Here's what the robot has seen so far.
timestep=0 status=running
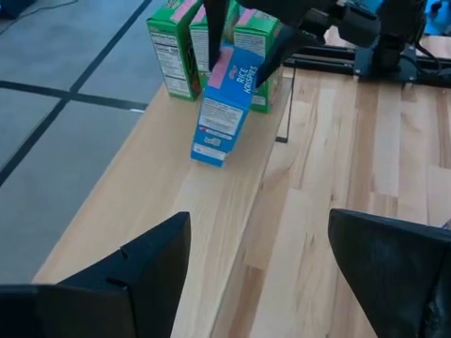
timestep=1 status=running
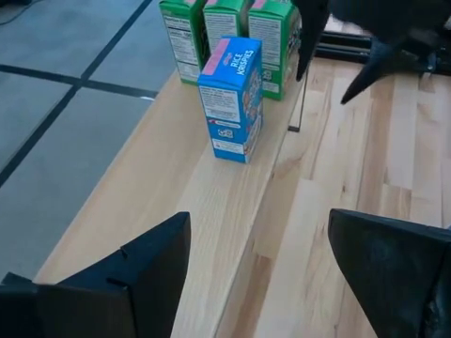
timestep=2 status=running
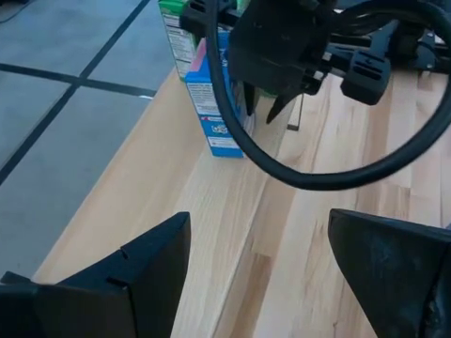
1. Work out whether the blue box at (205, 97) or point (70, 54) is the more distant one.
Point (70, 54).
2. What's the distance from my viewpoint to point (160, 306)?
Approximately 7.6 cm.
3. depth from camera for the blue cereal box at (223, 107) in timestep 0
Approximately 28.2 cm.
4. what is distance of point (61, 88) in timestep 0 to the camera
Approximately 209.6 cm.
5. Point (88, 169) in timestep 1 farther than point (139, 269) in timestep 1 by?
Approximately 157.0 cm.
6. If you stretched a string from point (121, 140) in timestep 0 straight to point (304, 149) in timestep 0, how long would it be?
Approximately 141.1 cm.
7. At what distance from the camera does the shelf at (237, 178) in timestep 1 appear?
Approximately 35.5 cm.
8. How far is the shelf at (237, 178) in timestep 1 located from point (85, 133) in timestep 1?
Approximately 167.1 cm.
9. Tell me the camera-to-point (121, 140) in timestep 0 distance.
Approximately 176.0 cm.
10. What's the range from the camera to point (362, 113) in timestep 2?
Approximately 58.0 cm.
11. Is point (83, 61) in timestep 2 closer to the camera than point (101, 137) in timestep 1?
No.
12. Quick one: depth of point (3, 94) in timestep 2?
Approximately 205.7 cm.
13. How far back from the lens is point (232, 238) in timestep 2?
Approximately 31.4 cm.
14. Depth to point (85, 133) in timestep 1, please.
Approximately 178.6 cm.
